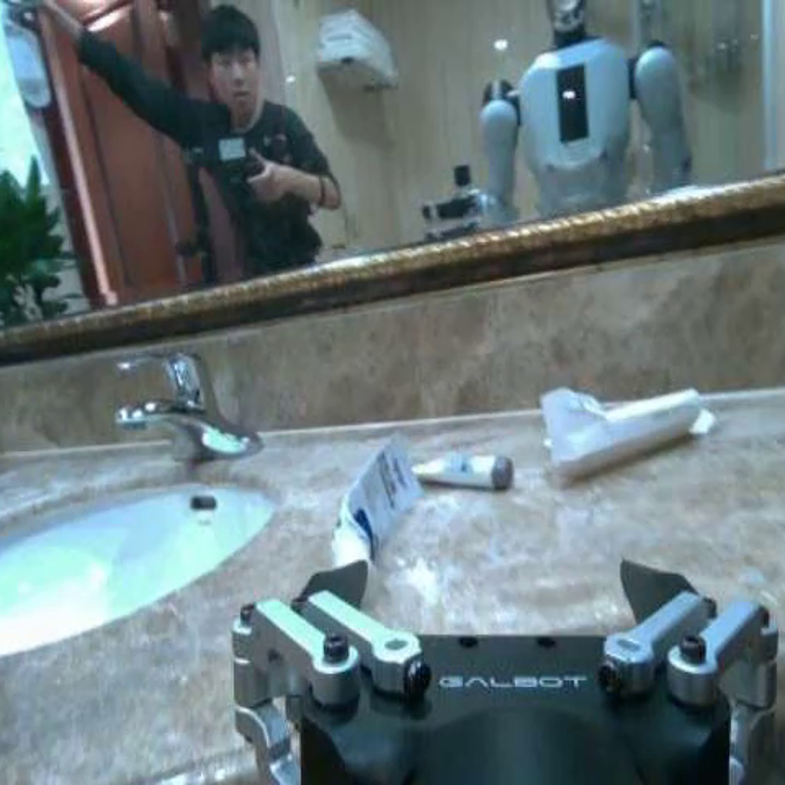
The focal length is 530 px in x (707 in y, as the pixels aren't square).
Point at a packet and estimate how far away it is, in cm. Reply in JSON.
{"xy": [619, 429], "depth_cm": 48.8}
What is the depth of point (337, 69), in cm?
251.1
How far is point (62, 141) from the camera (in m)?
1.63
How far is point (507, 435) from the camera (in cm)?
62.7
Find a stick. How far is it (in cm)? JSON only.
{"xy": [460, 471], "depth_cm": 51.4}
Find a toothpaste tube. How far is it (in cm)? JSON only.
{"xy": [375, 499], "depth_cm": 45.0}
